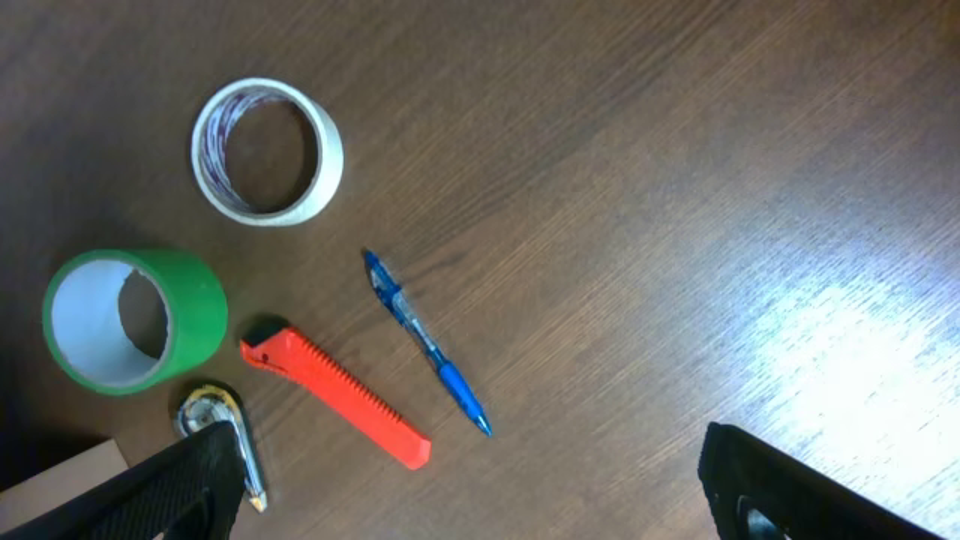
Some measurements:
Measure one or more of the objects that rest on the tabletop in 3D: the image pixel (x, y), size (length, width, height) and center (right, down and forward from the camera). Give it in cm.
white tape roll: [213, 125]; [9.4, 8.8, 2.5]; [-13.3, -7.4, 31.1] cm
green tape roll: [83, 332]; [9.2, 8.6, 5.1]; [-21.8, 2.9, 31.5] cm
red box cutter: [276, 347]; [14.5, 3.7, 1.7]; [-9.3, 8.0, 32.6] cm

